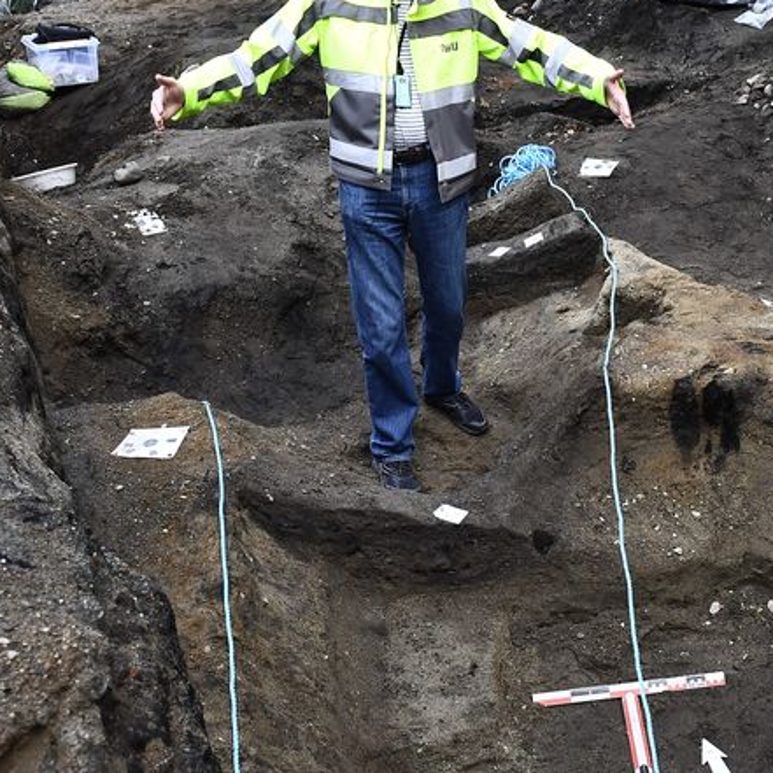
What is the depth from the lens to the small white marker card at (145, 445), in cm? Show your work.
Opposite edges: (111, 454), (188, 427)
Physical size across the view ≈ 26.4 cm
Size in pixels = √((188 − 111)² + (454 − 427)²) = 82 px
Focal length ≈ 1180 px
Depth = focal length × physical size ÷ size in pixels = 1180 × 26.4 ÷ 82 = 379.9 cm
